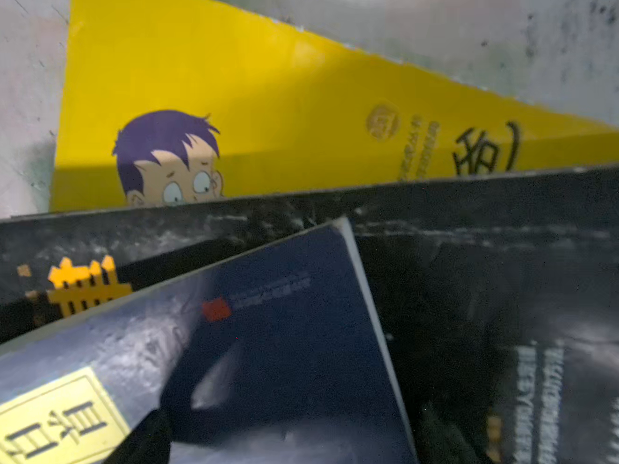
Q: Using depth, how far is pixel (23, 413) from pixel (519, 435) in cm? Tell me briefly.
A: Approximately 14.2 cm.
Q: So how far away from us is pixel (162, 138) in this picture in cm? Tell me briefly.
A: Roughly 10.6 cm from the viewpoint.
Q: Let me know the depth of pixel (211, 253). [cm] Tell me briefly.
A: Depth: 9.0 cm.
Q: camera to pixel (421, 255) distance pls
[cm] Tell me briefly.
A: Close to 8.7 cm.
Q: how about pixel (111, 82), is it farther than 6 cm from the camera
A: yep
